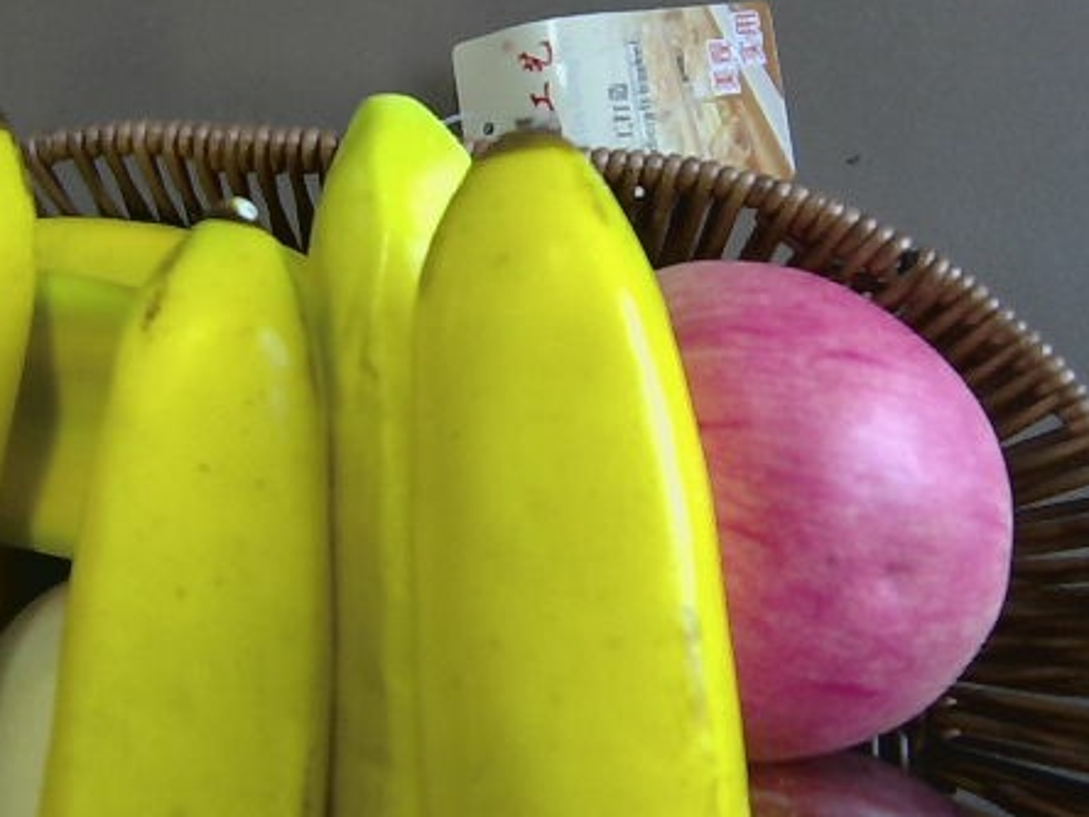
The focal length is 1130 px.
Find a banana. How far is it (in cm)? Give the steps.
Location: (582, 747)
Edges: (414, 565), (715, 537)
Size in the image = √((715 - 414)² + (565 - 537)²) = 302 px
Actual size ≈ 3.8 cm
Depth = focal length · actual size / size in the image = 1130 · 3.8 / 302 = 14.2 cm
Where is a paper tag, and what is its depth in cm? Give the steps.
Location: (670, 82)
Edges: (457, 90), (781, 90)
Size in the image = 781 - 457 = 324 px
Actual size ≈ 7.2 cm
Depth = focal length · actual size / size in the image = 1130 · 7.2 / 324 = 25.1 cm
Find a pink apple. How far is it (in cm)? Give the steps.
Location: (854, 462)
Edges: (815, 277), (897, 723)
Size in the image = √((897 - 815)² + (723 - 277)²) = 453 px
Actual size ≈ 7.0 cm
Depth = focal length · actual size / size in the image = 1130 · 7.0 / 453 = 17.5 cm
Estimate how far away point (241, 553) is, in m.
0.154
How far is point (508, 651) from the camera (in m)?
0.133
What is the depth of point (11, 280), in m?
0.182
